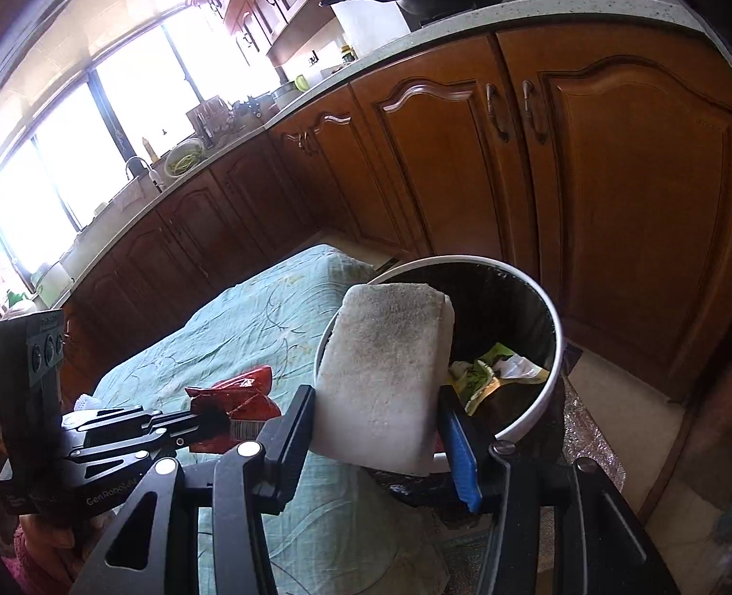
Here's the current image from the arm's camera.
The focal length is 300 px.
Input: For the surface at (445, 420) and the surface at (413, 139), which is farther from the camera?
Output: The surface at (413, 139).
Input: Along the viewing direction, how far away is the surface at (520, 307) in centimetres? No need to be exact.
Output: 25 cm.
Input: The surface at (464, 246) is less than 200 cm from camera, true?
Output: Yes.
